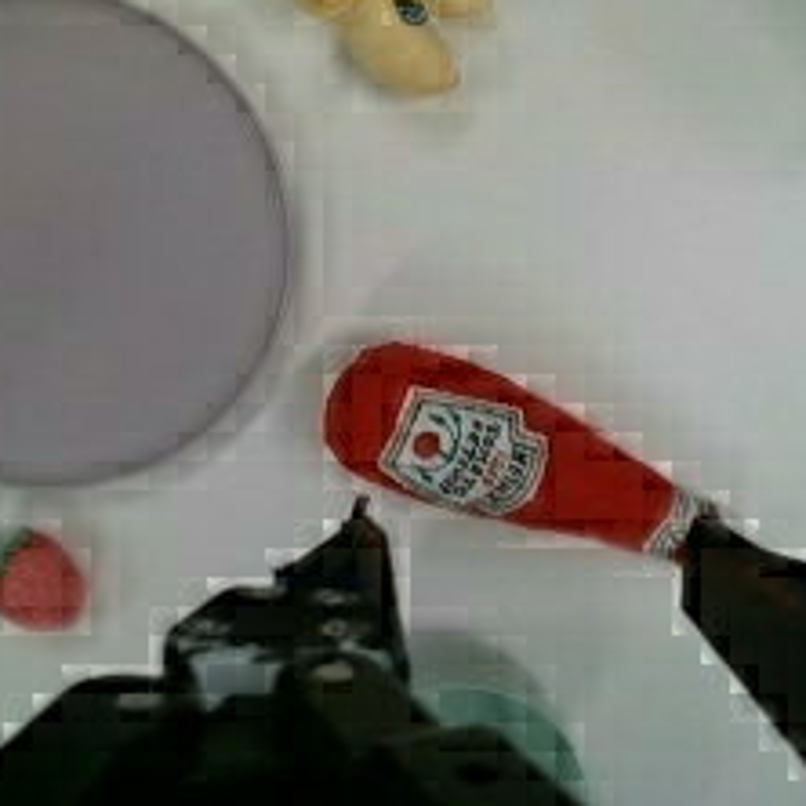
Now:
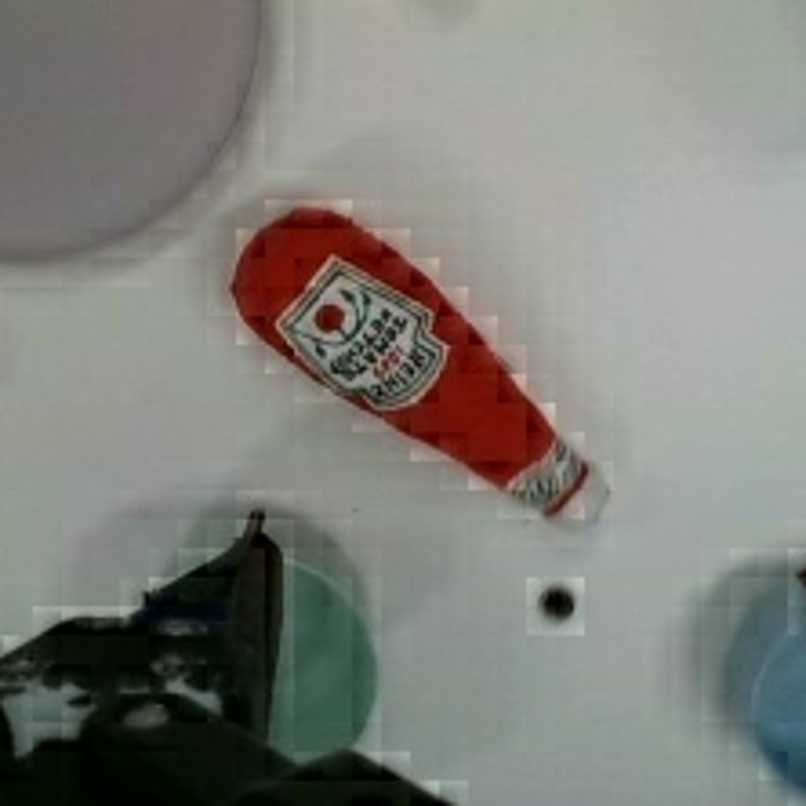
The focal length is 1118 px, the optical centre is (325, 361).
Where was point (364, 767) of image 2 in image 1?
on the gripper
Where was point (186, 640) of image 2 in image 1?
on the gripper
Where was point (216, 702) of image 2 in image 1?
on the gripper
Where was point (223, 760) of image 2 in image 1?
on the gripper
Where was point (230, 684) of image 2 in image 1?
on the gripper
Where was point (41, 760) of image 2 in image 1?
on the gripper
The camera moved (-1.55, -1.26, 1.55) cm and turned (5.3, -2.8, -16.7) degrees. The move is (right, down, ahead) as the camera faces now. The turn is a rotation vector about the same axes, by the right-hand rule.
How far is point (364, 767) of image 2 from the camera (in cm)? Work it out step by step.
In image 1: it moves with the camera, so can't triangulate
Depth ≈ 8.7 cm
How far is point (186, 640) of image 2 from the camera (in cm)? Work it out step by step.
In image 1: it moves with the camera, so can't triangulate
Depth ≈ 12.2 cm
